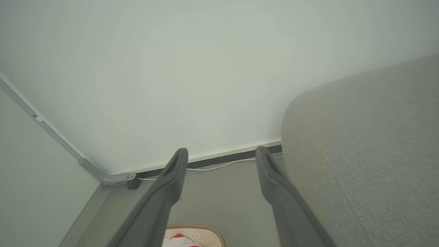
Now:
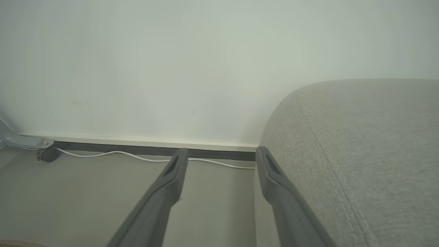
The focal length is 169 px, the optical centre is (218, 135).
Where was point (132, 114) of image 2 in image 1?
[188, 140]
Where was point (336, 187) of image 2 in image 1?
[314, 144]
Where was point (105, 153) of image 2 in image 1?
hidden
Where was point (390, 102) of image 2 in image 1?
[339, 97]
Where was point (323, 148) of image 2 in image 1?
[309, 129]
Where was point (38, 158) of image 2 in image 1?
[129, 188]
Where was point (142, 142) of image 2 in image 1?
[198, 158]
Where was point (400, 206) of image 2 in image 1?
[335, 143]
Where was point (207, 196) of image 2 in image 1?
[255, 183]
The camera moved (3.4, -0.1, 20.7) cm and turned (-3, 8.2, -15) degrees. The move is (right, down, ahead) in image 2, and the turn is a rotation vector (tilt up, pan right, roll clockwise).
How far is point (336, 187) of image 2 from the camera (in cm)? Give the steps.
Match in image 1: (314, 144)
Lens distortion: small
With the camera's turn undone = (314, 144) rotated by (3, -8.2, 15) degrees = (280, 155)
Disparity in x = 280 - 336 = -56 px
Pixels from centre = 280 - 218 = 62 px
Depth = (focal length * move right - pixels from centre * move ahead) / disparity = (169 * 3.4 - 62 * 20.7) / (-56) = (574.6 - 1283.4) / (-56) = -708.8 / (-56) = 12.7 cm
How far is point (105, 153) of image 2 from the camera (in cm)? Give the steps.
Match in image 1: hidden, so can't triangulate
Depth by eye: about 64.3 cm
